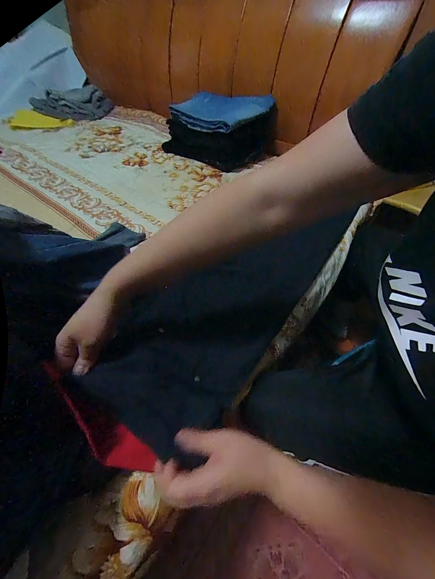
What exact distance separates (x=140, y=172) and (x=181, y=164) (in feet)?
0.512

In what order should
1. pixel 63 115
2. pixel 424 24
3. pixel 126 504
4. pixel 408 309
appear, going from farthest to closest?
pixel 63 115 > pixel 424 24 > pixel 126 504 > pixel 408 309

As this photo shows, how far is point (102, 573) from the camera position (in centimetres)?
23.8

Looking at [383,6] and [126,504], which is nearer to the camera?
[126,504]

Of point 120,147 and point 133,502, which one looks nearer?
point 133,502

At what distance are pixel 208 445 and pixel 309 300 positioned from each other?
0.363 meters

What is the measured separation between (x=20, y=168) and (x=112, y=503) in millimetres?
1005

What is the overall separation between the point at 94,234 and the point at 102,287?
1.269 ft

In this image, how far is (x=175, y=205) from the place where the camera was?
0.691m

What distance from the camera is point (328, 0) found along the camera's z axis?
0.682m

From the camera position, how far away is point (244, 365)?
13.92 inches

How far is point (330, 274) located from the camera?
55.1cm

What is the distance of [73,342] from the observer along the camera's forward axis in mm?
256

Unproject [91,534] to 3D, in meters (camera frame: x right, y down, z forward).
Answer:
(-0.143, 0.278, 0.249)

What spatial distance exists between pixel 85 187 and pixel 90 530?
0.796 meters

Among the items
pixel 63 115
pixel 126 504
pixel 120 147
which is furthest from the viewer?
pixel 63 115

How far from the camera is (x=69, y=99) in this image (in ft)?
3.417

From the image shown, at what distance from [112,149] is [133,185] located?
312 millimetres

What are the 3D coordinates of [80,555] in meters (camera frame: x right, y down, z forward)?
(-0.149, 0.292, 0.240)

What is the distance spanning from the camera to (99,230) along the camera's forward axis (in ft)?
1.895

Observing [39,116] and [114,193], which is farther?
[39,116]

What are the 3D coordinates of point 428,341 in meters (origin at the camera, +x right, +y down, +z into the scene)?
(0.193, 0.048, 0.201)

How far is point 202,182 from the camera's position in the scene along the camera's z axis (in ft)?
2.535
